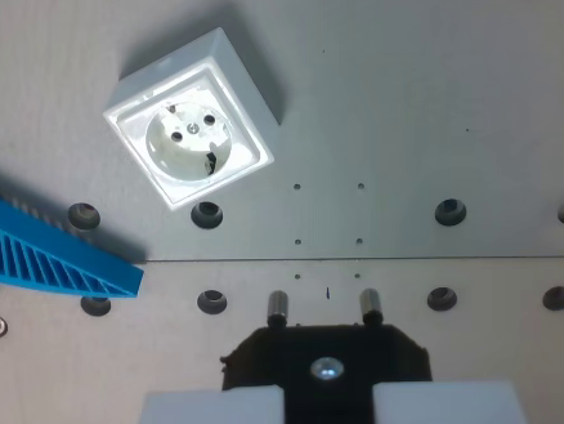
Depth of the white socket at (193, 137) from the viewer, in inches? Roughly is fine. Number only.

15

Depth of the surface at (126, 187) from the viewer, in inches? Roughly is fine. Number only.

17

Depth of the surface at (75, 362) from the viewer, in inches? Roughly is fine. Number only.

20

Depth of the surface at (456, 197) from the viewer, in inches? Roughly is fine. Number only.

17

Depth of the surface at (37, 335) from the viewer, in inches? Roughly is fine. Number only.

19

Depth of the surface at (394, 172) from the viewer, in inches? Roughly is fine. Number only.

17

